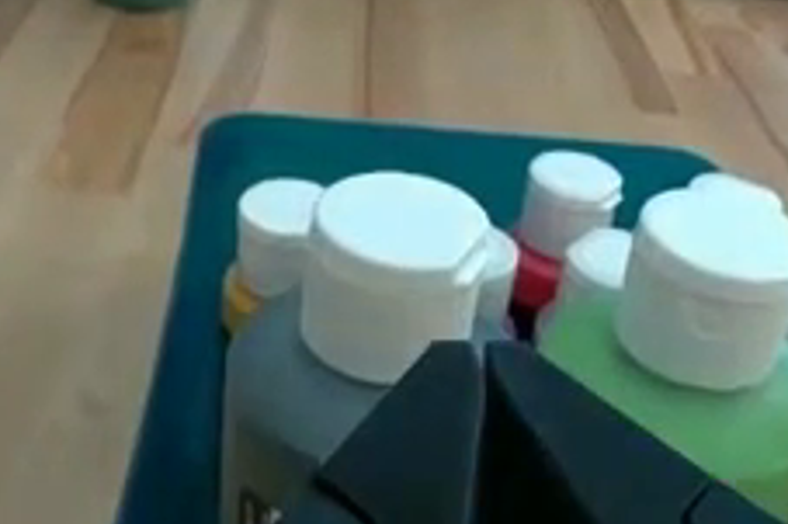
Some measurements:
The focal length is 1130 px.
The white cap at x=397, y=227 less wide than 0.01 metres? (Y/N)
N.
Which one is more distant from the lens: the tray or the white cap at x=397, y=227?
The tray.
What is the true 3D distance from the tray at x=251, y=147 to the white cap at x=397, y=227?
Around 0.240 metres.
